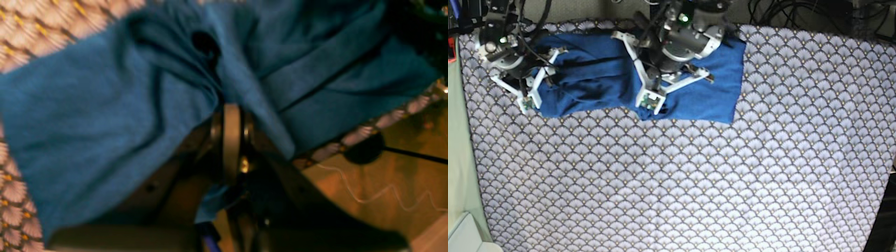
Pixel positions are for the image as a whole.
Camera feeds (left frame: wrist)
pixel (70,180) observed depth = 16.3cm.
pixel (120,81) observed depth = 15.6cm.
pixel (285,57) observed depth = 16.0cm.
